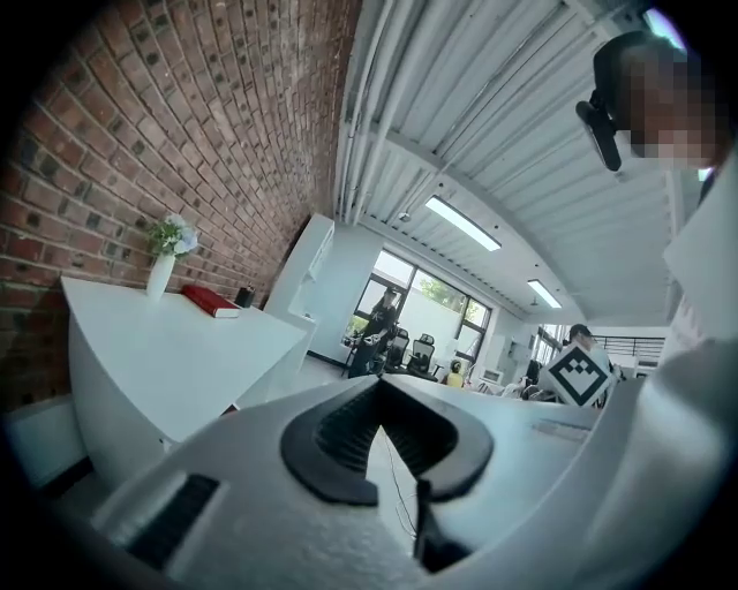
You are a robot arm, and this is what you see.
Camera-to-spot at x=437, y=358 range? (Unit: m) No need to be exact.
3.5 m

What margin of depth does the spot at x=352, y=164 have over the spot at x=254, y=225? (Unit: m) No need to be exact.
0.8 m

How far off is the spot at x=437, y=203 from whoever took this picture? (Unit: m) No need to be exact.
1.8 m

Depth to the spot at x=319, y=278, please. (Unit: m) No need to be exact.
3.0 m

